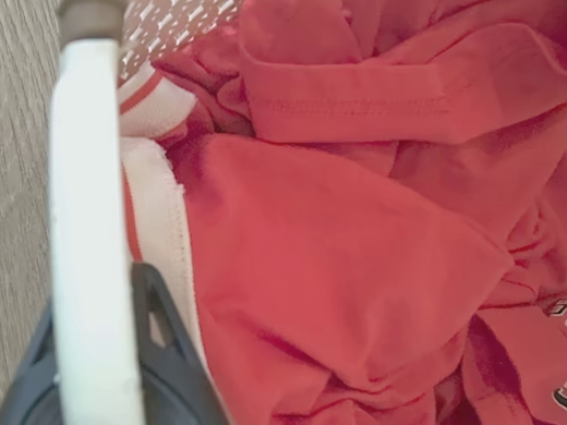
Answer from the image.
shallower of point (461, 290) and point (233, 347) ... Point (233, 347)
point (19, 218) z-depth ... 8.6 in
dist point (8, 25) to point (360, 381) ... 8.2 in
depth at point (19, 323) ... 8.5 in
